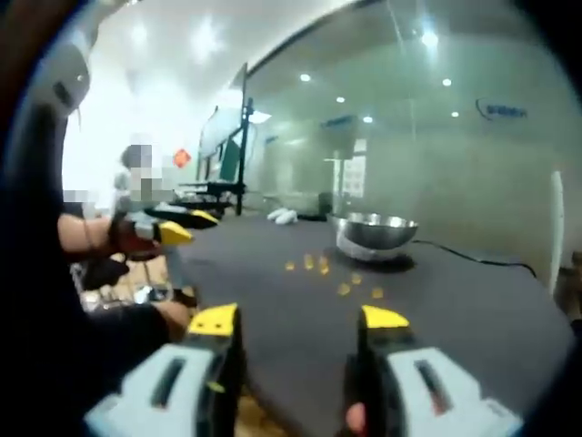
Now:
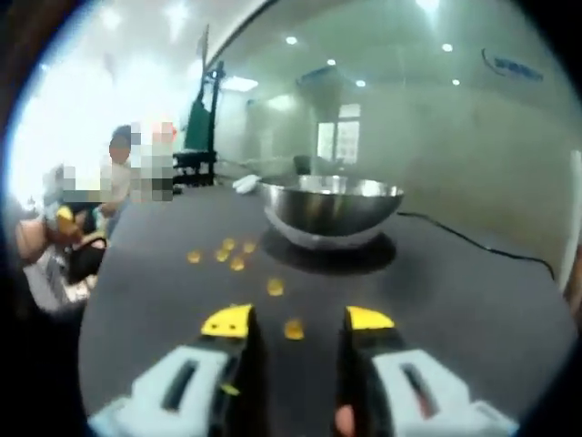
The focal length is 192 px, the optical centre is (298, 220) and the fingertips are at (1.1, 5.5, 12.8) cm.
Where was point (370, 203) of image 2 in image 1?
[396, 231]
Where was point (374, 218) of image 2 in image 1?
[398, 241]
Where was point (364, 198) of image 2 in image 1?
[392, 228]
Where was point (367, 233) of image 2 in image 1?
[394, 250]
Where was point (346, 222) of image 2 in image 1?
[383, 242]
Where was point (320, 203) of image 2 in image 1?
[365, 230]
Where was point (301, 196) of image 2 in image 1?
[356, 225]
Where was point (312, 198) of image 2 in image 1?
[362, 227]
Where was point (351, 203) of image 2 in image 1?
[385, 231]
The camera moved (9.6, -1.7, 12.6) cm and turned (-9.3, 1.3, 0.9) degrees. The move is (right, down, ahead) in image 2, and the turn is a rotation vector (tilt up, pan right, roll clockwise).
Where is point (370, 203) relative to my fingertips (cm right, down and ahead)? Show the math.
Match in image 1: (396, 231)
Lens distortion: too large to triangulate
Depth ≈ 17.0 cm
Right of the camera ≈ 6.7 cm
Down from the camera ≈ -1.6 cm
From the fingertips = (right, down, depth) − fingertips = (6.7, -1.6, 17.0) − (1.1, 5.5, 12.8) = (5.6, -7.1, 4.2) cm
Would the fingertips close on that exact spot? no
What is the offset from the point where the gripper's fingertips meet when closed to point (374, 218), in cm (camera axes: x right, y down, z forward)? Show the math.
Match in image 1: (398, 241)
Lens distortion: too large to triangulate
Depth ≈ 18.0 cm
Right of the camera ≈ 7.5 cm
Down from the camera ≈ -0.3 cm
From the fingertips = (right, down, depth) − fingertips = (7.5, -0.3, 18.0) − (1.1, 5.5, 12.8) = (6.4, -5.8, 5.2) cm
Would the fingertips close on that exact spot? no
